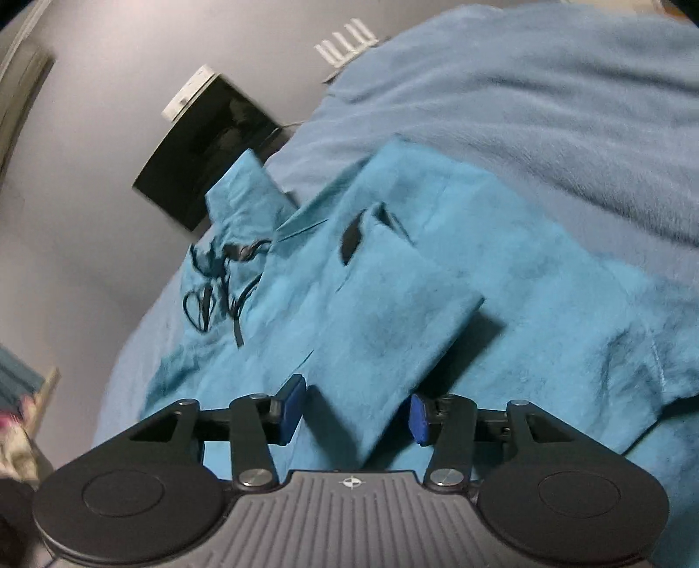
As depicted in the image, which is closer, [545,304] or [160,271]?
[545,304]

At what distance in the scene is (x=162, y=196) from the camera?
156.1 cm

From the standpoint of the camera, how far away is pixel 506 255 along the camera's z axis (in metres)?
0.14

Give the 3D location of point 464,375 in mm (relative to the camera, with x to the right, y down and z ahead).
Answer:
(46, 29, 121)

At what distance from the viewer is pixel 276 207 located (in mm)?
354

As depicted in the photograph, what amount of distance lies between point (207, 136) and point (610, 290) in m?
1.81

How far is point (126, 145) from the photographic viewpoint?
1.48 meters

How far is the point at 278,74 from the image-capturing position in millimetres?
1443

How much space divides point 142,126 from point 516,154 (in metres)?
2.08

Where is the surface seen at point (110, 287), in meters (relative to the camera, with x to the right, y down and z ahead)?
(-1.773, -0.110, 1.955)

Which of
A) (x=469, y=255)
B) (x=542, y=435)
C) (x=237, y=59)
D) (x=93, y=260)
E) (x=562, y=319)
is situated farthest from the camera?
(x=93, y=260)

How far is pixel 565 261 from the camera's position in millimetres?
116

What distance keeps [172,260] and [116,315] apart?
77.9cm

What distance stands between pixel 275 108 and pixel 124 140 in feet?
3.22

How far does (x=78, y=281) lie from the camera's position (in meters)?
1.86

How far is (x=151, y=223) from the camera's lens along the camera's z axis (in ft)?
5.87

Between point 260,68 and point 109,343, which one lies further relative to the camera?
point 109,343

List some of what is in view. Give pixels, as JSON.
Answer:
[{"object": "hoodie", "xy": [393, 314]}]
